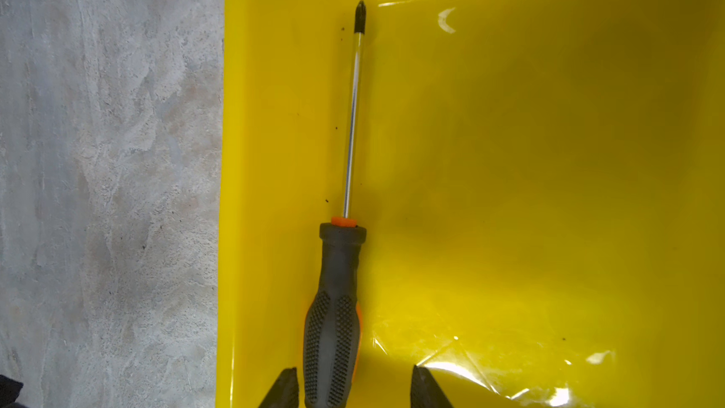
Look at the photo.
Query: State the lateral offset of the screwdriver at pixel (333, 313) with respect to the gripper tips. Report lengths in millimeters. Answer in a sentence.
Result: For the fingers to line up with the screwdriver at pixel (333, 313), the hand should shift 14mm left.
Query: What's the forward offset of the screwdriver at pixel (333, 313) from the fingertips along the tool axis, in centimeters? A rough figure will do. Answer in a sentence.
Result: The approach-axis offset between the TCP and the screwdriver at pixel (333, 313) is 3cm.
